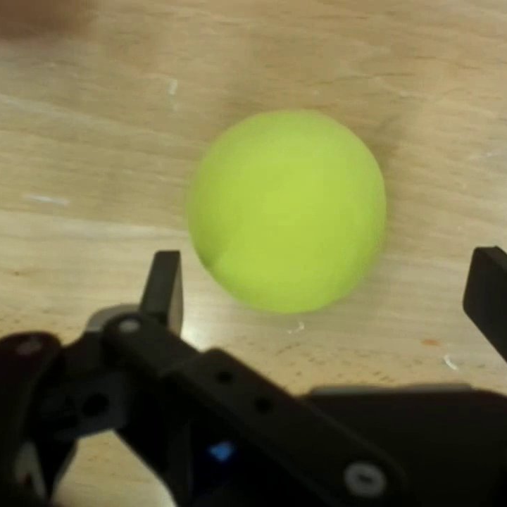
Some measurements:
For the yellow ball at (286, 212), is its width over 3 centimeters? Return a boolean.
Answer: true
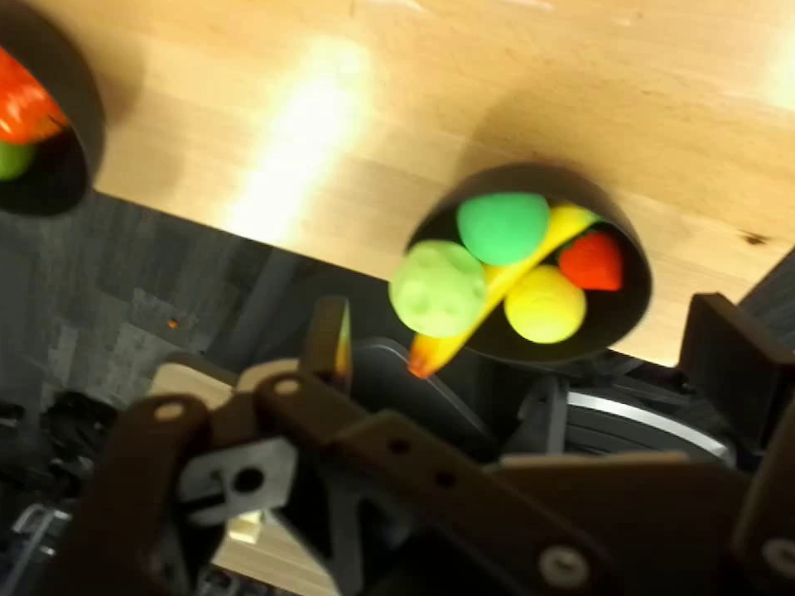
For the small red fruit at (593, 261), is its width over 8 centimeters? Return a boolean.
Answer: false
